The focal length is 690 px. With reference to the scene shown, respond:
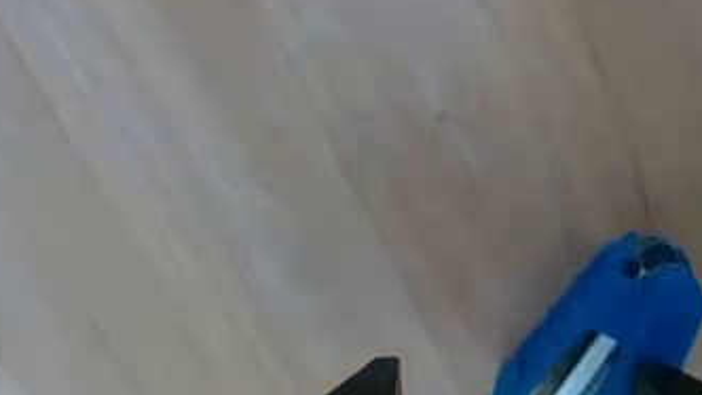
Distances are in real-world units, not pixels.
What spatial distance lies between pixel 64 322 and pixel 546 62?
111 millimetres

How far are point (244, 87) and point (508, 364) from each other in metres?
0.068

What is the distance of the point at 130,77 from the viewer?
12.9cm

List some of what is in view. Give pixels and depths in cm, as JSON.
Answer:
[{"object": "blue stapler", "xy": [601, 358], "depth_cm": 10.3}]

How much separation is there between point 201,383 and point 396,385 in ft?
0.207

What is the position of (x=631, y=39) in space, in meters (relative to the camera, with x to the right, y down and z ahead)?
(0.043, -0.024, 0.102)

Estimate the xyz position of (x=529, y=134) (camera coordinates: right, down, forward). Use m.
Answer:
(0.029, -0.010, 0.111)

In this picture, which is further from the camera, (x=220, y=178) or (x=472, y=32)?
(x=220, y=178)

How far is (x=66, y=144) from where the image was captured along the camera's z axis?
13.7 cm

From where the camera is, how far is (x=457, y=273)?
12.2cm

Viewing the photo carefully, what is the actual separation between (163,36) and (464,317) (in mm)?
72

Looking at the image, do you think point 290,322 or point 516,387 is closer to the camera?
point 516,387

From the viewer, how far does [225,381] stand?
5.64 inches

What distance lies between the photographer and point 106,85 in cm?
13.1

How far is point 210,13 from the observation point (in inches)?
4.79

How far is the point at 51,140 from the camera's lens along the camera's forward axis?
13.8cm

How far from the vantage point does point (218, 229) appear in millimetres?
133
